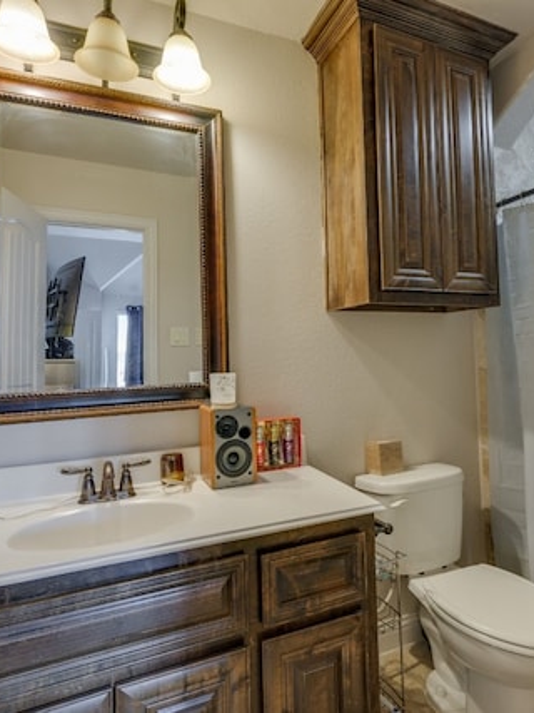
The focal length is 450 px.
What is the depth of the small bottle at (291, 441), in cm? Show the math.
Endpoints: (290, 418), (292, 465)
Physical size ≈ 16.0 cm
Apparent size = √((292 − 290)² + (465 − 418)²) = 47 px
Depth = focal length × physical size / apparent size = 450 × 16.0 / 47 = 153.2 cm
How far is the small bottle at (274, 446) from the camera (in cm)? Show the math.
Endpoints: (274, 418), (274, 468)
Physical size ≈ 16.7 cm
Apparent size = 468 − 418 = 50 px
Depth = focal length × physical size / apparent size = 450 × 16.7 / 50 = 150.3 cm
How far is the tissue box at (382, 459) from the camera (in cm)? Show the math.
Endpoints: (364, 457), (404, 457)
Physical size ≈ 15.0 cm
Apparent size = 404 − 364 = 40 px
Depth = focal length × physical size / apparent size = 450 × 15.0 / 40 = 168.8 cm
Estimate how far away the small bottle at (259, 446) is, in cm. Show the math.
Endpoints: (259, 420), (261, 471)
Physical size ≈ 16.6 cm
Apparent size = √((261 − 259)² + (471 − 420)²) = 51 px
Depth = focal length × physical size / apparent size = 450 × 16.6 / 51 = 146.5 cm
